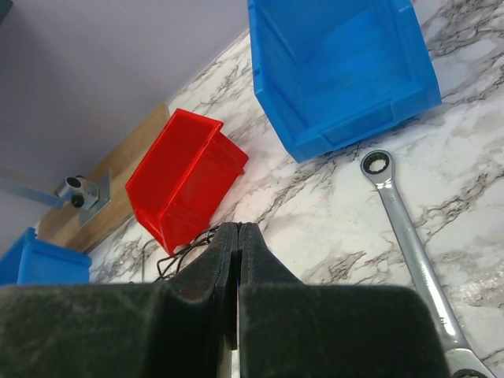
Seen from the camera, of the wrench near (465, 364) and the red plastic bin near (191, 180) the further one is the red plastic bin.
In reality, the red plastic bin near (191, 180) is 5.2in wide.
